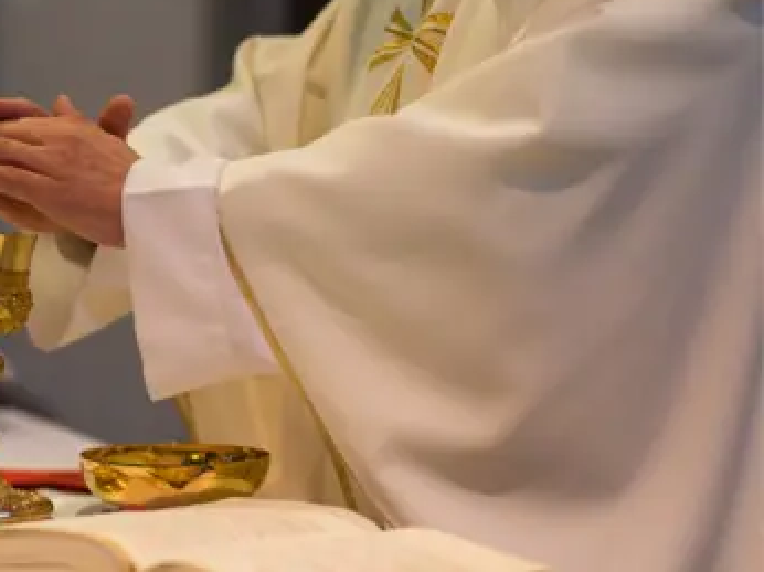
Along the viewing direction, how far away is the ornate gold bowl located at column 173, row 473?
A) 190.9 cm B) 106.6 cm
A) 190.9 cm
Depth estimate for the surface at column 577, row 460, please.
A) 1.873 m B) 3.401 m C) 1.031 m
A) 1.873 m
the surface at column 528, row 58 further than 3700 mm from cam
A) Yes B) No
B) No
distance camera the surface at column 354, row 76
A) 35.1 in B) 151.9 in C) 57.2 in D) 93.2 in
D) 93.2 in
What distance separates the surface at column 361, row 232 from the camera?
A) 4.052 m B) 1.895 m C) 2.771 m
B) 1.895 m
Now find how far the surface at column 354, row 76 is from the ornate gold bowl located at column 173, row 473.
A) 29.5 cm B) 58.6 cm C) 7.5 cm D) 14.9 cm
B) 58.6 cm
